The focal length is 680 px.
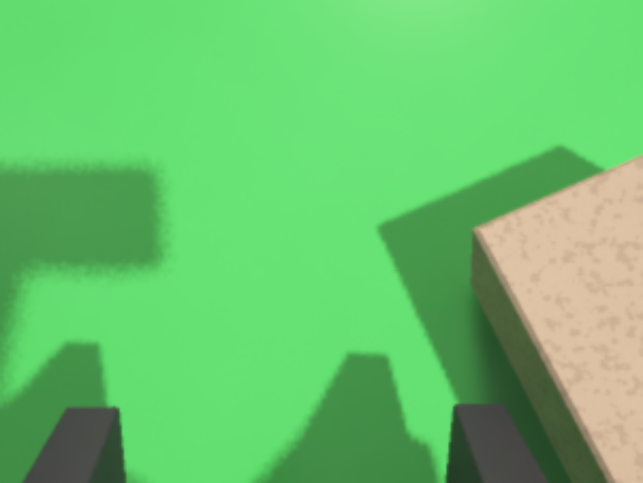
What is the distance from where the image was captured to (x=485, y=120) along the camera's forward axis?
15.7 centimetres

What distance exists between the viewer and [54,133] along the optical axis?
0.18 meters

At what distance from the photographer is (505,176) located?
5.96 inches

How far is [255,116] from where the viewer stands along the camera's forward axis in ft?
0.55

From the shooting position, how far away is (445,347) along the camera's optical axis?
0.14 meters

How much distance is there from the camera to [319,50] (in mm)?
172

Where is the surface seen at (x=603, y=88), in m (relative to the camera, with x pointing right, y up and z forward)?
(0.064, 0.035, 0.154)

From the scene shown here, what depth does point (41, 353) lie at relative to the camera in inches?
6.23

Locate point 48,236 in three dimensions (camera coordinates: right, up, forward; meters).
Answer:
(-0.068, 0.002, 0.168)

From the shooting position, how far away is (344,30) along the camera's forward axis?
17.2 cm

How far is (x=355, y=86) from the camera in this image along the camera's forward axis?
0.17m
